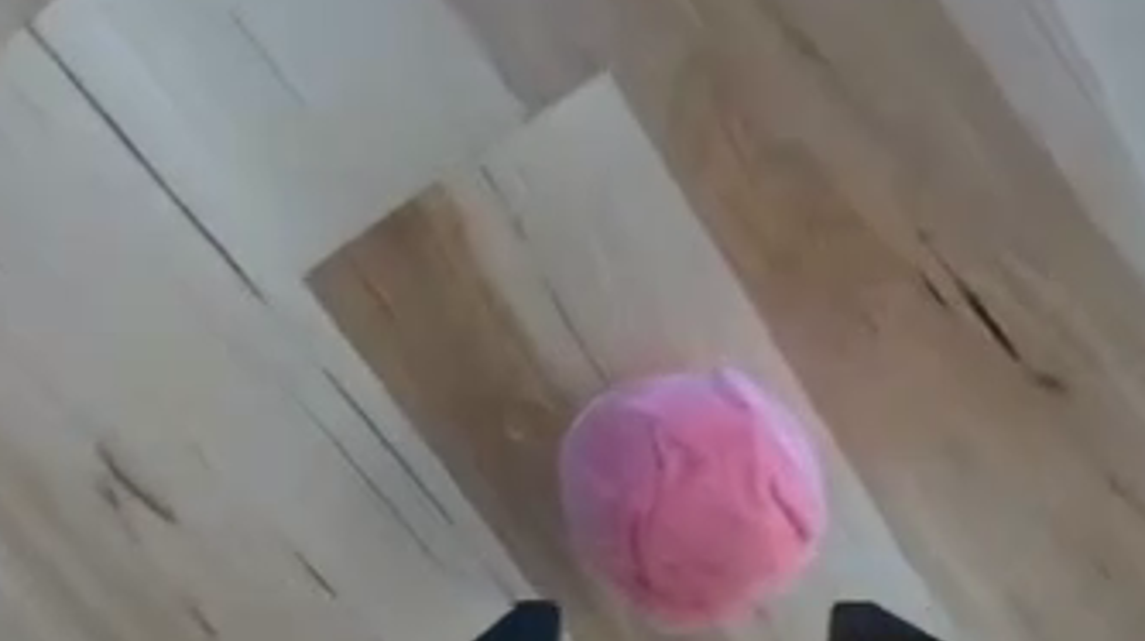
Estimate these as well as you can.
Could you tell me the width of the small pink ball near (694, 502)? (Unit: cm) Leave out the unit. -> 3
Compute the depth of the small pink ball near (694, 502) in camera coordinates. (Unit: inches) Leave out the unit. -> 5
